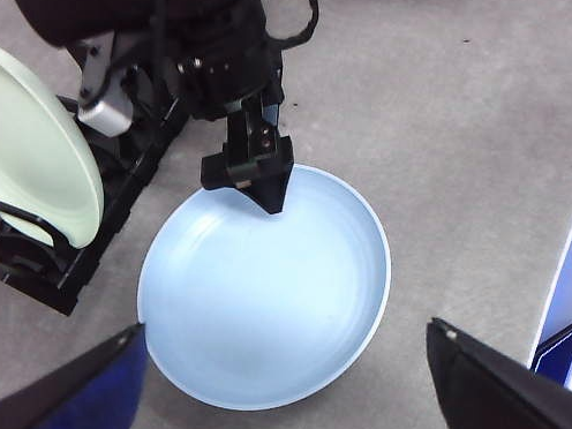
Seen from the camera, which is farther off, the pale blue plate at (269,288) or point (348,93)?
Point (348,93)
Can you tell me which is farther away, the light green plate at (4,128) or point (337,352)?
The light green plate at (4,128)
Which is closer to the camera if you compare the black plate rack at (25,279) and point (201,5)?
Point (201,5)
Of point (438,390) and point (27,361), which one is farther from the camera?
Point (27,361)
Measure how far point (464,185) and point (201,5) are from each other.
Roughly 9.5 in
